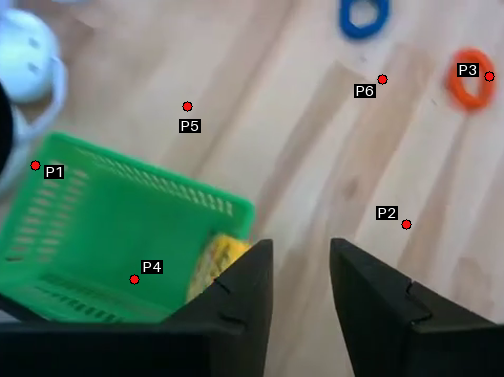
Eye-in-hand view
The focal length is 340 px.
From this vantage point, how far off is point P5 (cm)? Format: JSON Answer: {"result_cm": 29.7}
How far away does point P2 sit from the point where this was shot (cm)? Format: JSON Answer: {"result_cm": 28.5}
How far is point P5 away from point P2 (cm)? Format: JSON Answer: {"result_cm": 21.5}
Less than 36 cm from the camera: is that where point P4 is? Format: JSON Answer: {"result": true}
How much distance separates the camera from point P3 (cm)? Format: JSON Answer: {"result_cm": 29.8}
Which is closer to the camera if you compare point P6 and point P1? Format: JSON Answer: {"result": "point P1"}
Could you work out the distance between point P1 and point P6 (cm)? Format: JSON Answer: {"result_cm": 28.2}
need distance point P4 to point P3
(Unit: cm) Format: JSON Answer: {"result_cm": 35.7}
